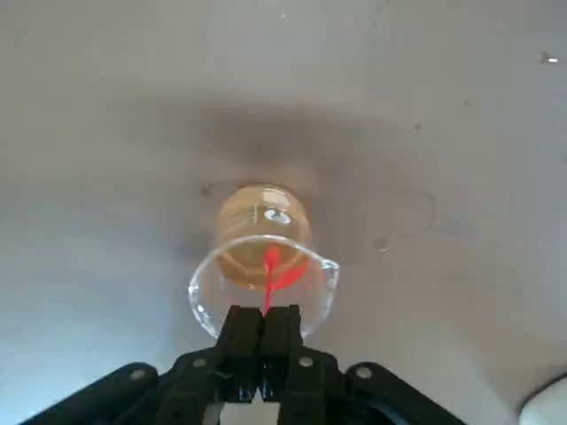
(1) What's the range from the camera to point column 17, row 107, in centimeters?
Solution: roughly 23.2 cm
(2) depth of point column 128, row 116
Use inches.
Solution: roughly 9.3 in
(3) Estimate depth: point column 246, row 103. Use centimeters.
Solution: roughly 23.6 cm
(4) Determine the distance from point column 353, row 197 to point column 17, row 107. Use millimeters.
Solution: roughly 247 mm
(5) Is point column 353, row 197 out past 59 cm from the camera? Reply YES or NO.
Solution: NO
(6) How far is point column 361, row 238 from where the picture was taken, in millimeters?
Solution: roughly 285 mm
